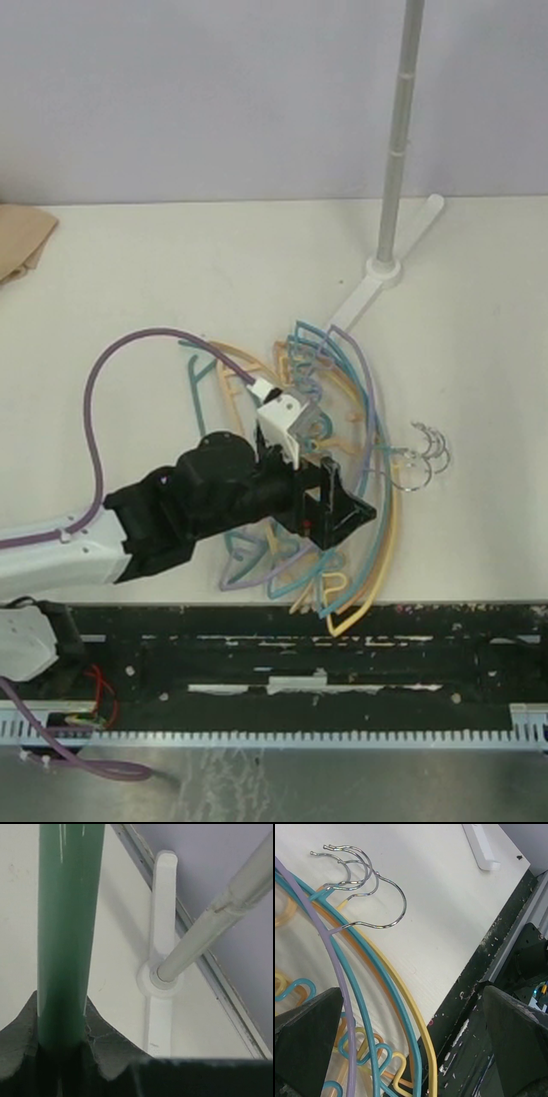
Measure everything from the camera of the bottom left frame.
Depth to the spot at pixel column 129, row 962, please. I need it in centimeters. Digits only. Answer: 48.8
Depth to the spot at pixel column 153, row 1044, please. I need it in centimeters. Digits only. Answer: 44.7
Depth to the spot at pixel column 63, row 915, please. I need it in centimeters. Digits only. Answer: 7.5
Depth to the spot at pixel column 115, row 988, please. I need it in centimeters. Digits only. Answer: 47.4
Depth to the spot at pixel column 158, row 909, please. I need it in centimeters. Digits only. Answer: 49.4
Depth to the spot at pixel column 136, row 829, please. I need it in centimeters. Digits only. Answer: 56.3
